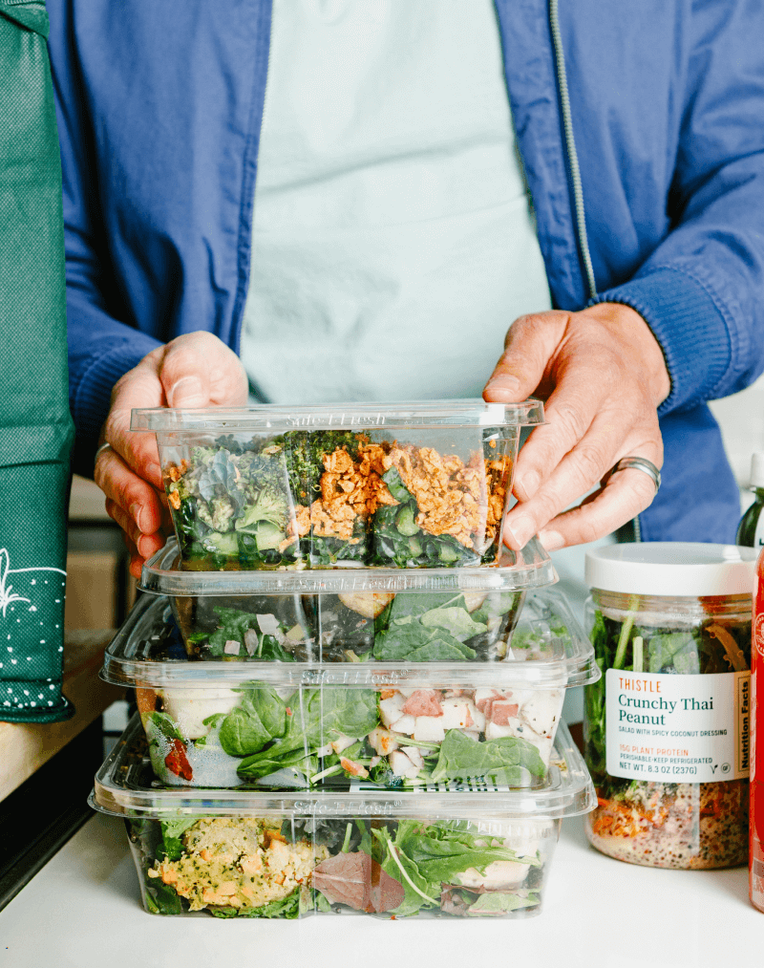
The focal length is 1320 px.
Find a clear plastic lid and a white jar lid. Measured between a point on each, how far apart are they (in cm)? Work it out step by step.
Clear plastic lid: at (356, 802), depth ≈ 62.5 cm
White jar lid: at (671, 569), depth ≈ 65.6 cm
Offset across the image ≈ 19.0 cm
Depth offset = 65.6 - 62.5 = 3.1 cm
Straight-line distance = √(offset across the image² + depth offset²) = √(19.0² + 3.1²) = 19.3 cm
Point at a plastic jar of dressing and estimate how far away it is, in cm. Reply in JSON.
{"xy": [671, 701], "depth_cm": 65.3}
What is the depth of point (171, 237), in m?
0.855
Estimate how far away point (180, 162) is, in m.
0.849
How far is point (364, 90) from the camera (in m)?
0.858
